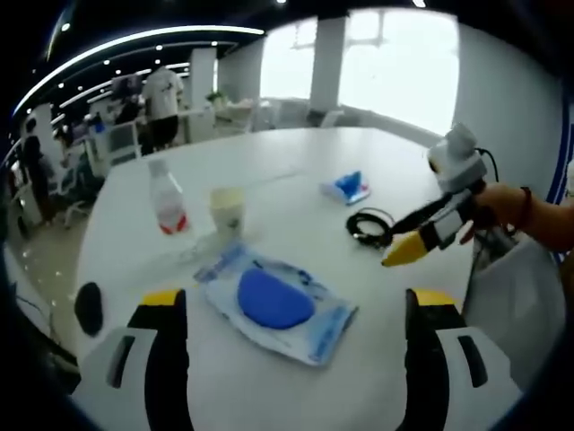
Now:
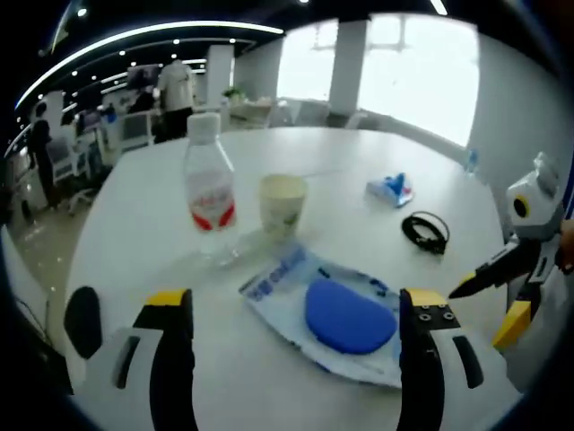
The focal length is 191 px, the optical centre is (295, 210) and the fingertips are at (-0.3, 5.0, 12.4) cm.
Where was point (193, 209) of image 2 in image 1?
[159, 219]
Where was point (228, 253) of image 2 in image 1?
[189, 251]
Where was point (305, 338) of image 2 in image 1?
[234, 312]
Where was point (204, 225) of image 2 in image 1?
[167, 231]
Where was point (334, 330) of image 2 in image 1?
[258, 308]
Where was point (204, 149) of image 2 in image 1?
[162, 180]
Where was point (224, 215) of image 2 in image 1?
[179, 223]
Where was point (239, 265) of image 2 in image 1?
[198, 260]
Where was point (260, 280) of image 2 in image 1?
[208, 269]
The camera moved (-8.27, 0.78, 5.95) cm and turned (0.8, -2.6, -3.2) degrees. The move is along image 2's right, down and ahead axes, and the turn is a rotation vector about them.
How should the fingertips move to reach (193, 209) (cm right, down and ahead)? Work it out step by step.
Same point in image 1: (159, 219)
Lens distortion: too large to triangulate
Depth ≈ 16.5 cm
Right of the camera ≈ -9.8 cm
Down from the camera ≈ -0.1 cm
Offset = (right, down, depth) - fingertips = (-9.8, -0.1, 16.5) - (-0.3, 5.0, 12.4) = (-9.5, -5.1, 4.1) cm
Between the fingers? no
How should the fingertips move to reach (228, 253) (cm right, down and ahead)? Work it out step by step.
Same point in image 1: (189, 251)
Lens distortion: too large to triangulate
Depth ≈ 21.6 cm
Right of the camera ≈ -8.1 cm
Down from the camera ≈ 5.2 cm
Offset = (right, down, depth) - fingertips = (-8.1, 5.2, 21.6) - (-0.3, 5.0, 12.4) = (-7.8, 0.2, 9.2) cm
Between the fingers? no
